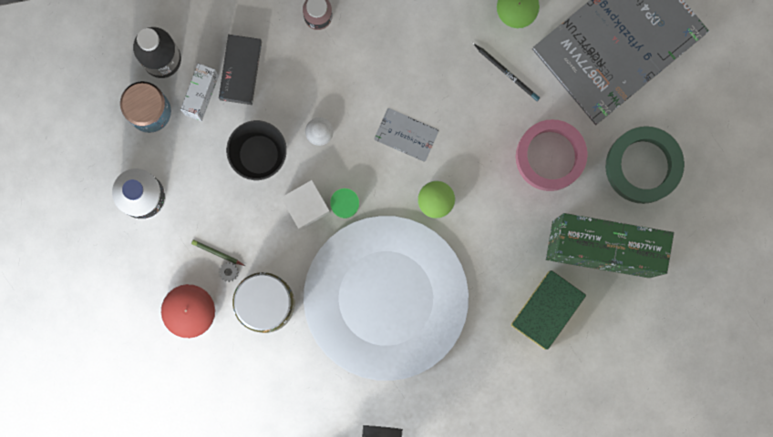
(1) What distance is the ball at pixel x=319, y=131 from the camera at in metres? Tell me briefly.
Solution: Close to 3.5 m.
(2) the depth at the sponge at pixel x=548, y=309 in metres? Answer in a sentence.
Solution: Its depth is about 3.5 m.
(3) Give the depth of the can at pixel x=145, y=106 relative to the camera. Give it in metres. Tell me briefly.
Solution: Approximately 3.4 m.
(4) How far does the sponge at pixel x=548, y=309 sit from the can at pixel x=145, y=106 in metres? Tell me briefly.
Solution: Straight line: 0.7 m.
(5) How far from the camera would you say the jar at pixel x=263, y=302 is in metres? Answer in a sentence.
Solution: The camera is 3.4 m from the jar at pixel x=263, y=302.
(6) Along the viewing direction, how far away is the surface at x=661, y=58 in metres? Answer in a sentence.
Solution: I'd say 3.5 m.
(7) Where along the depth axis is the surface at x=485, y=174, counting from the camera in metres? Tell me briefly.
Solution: 3.5 m, roughly.
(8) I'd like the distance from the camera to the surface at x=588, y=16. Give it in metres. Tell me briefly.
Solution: Somewhere near 3.5 m.
